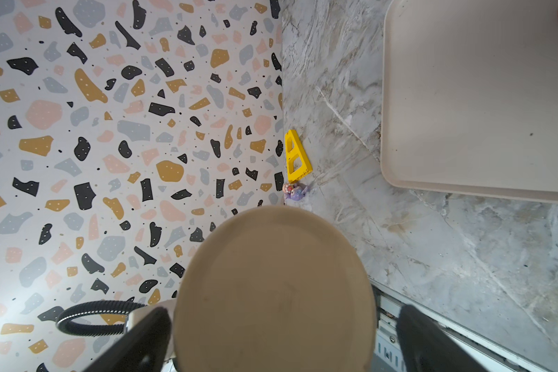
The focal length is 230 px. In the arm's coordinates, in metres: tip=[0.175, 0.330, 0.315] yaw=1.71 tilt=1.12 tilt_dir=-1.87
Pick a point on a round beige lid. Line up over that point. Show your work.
Round beige lid: pixel (280, 342)
Where the gripper would land: (285, 318)
Offset right in the image ~ 0.006 m (measured parallel to the ground, though from here the point appears left of the landing spot)
Offset up in the image ~ -0.004 m
Image right, in the arm's axes = (cos(yaw), sin(yaw)) = (cos(1.71), sin(1.71)) = (-0.139, 0.990)
Image up, in the arm's axes = (-sin(yaw), cos(yaw)) = (-0.990, -0.139)
Move = offset right * image right + offset up * image up = 0.006 * (-0.139, 0.990) + (-0.004) * (-0.990, -0.139) = (0.003, 0.006) m
New position = tip + move = (0.175, 0.330) + (0.003, 0.006) = (0.178, 0.336) m
Length of the move = sqrt(0.003**2 + 0.006**2) = 0.007 m
Already lined up (within 0.02 m)? 0.007 < 0.02, so yes
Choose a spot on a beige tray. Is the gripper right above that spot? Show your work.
Beige tray: pixel (485, 61)
Where the gripper would land: (285, 318)
Offset right in the image ~ -0.057 m (measured parallel to the ground, though from here the point appears right of the landing spot)
Offset up in the image ~ 0.171 m
Image right, in the arm's axes = (cos(yaw), sin(yaw)) = (cos(1.71), sin(1.71)) = (-0.139, 0.990)
Image up, in the arm's axes = (-sin(yaw), cos(yaw)) = (-0.990, -0.139)
Move = offset right * image right + offset up * image up = -0.057 * (-0.139, 0.990) + 0.171 * (-0.990, -0.139) = (-0.161, -0.080) m
New position = tip + move = (0.175, 0.330) + (-0.161, -0.080) = (0.014, 0.250) m
Length of the move = sqrt((-0.161)**2 + (-0.080)**2) = 0.180 m
Lined up (within 0.02 m)? 0.180 >= 0.02, so no
